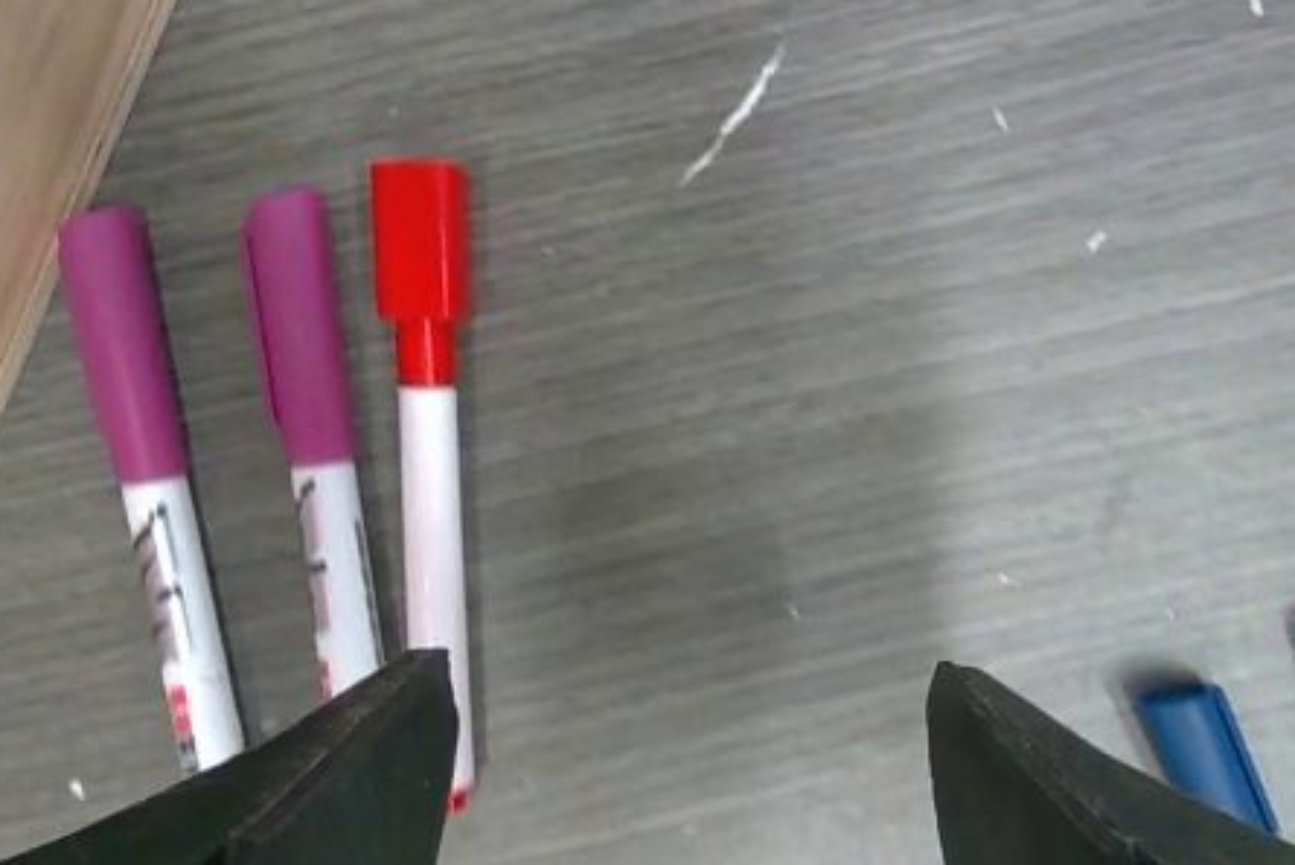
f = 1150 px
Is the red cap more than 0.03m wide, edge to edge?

No.

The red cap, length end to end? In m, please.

Best guess, 0.033m.

